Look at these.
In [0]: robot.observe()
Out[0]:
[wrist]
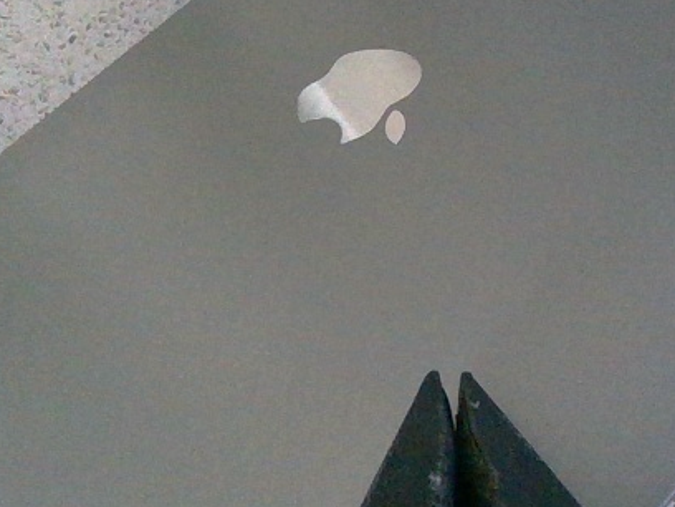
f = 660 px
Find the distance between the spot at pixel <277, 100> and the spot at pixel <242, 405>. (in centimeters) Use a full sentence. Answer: The direct distance between the spot at pixel <277, 100> and the spot at pixel <242, 405> works out to 9.9 cm.
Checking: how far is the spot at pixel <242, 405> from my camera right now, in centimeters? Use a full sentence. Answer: The distance from the camera to the spot at pixel <242, 405> is 17.3 cm.
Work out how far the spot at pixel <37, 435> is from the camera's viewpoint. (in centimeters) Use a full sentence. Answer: Looking through the camera, the spot at pixel <37, 435> is about 18.2 cm away.
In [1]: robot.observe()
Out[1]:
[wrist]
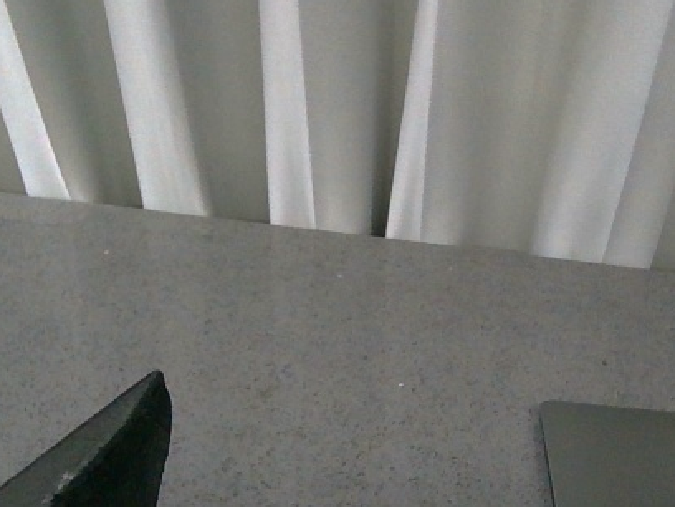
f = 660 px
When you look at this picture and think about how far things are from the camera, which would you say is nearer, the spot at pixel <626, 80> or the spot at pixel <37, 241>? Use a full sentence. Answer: Comparing the spot at pixel <626, 80> and the spot at pixel <37, 241>, the smaller distance from the camera belongs to the spot at pixel <626, 80>.
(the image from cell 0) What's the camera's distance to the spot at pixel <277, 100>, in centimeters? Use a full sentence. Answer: The camera sees the spot at pixel <277, 100> at a depth of 21.6 cm.
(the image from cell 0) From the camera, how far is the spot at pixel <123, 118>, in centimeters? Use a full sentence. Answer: Along the camera's viewing axis, the spot at pixel <123, 118> is 22.5 cm out.
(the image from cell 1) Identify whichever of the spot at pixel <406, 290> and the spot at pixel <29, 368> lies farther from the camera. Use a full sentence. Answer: Measured from the camera, the farther of the spot at pixel <406, 290> and the spot at pixel <29, 368> is the spot at pixel <406, 290>.
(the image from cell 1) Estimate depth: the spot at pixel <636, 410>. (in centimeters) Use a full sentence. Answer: From where the picture was taken, the spot at pixel <636, 410> is about 46.7 cm away.
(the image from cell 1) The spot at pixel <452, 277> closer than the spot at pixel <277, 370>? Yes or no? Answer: No
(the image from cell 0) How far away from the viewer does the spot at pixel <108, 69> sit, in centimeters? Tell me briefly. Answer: The depth of the spot at pixel <108, 69> is 23.5 cm.
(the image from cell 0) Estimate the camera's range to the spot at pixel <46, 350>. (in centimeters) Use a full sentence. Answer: From where the picture was taken, the spot at pixel <46, 350> is about 19.2 cm away.
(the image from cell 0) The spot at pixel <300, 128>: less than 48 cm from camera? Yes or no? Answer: Yes
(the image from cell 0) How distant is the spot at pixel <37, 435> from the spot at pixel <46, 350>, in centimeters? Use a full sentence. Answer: The spot at pixel <46, 350> and the spot at pixel <37, 435> sit about 2.4 cm from each other.
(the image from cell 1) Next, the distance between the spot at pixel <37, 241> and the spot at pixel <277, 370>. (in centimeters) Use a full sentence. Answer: The estimated distance from the spot at pixel <277, 370> to the spot at pixel <37, 241> is 32.2 cm.
